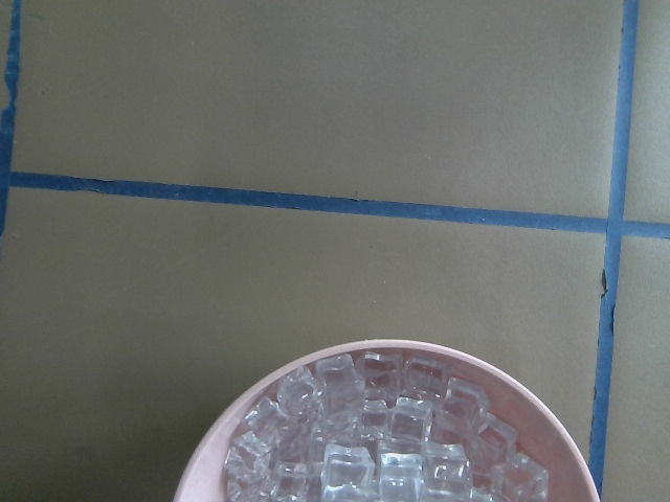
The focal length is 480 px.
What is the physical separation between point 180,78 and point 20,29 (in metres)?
0.111

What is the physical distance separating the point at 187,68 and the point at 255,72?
0.147 feet

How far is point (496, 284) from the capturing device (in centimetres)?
32.2

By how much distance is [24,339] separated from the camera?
0.317 metres

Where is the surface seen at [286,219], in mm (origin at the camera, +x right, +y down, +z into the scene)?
(-33, -20, 320)

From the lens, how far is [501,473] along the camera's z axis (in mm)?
263

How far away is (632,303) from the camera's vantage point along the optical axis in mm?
323

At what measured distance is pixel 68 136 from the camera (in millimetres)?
318

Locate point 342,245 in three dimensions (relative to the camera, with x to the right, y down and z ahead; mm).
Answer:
(4, -3, 320)

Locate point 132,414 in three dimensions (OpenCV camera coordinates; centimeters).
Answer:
(-13.4, 10.8, 31.7)

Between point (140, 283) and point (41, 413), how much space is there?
0.107 meters

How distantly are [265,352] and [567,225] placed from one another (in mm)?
218

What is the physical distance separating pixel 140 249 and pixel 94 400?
0.103 metres

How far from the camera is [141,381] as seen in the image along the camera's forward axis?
1.041 feet

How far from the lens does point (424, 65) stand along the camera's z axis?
0.322 metres

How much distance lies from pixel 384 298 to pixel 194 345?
0.423 feet

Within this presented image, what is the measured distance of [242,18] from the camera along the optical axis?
321 millimetres

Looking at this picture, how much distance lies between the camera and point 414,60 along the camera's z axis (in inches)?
12.67
